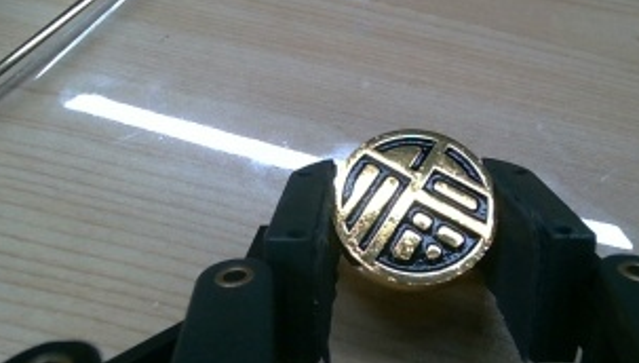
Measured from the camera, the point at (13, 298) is 12cm away.
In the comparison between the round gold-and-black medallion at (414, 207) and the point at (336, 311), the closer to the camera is the round gold-and-black medallion at (414, 207).
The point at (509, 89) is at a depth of 13cm.
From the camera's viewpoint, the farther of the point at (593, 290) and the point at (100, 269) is the point at (100, 269).
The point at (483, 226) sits 8cm from the camera.
